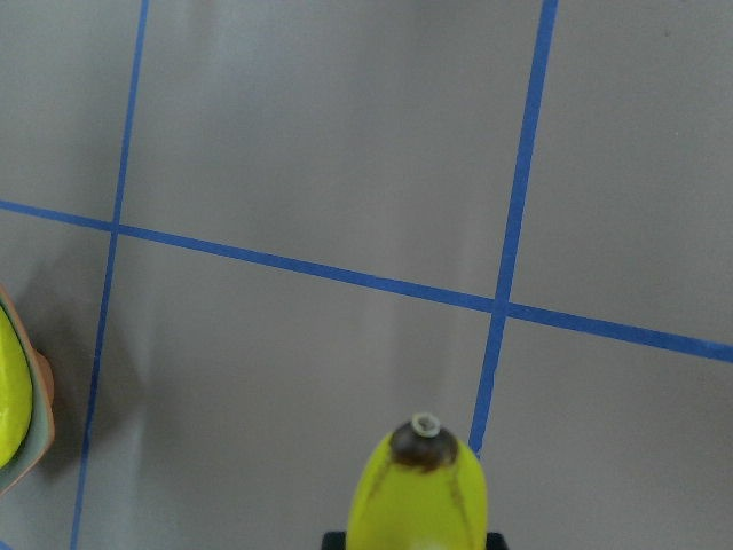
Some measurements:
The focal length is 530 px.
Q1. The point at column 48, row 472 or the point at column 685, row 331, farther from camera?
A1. It would be the point at column 48, row 472.

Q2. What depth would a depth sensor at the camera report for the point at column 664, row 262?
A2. Looks like 32.8 cm.

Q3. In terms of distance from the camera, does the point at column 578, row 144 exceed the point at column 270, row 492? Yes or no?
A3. no

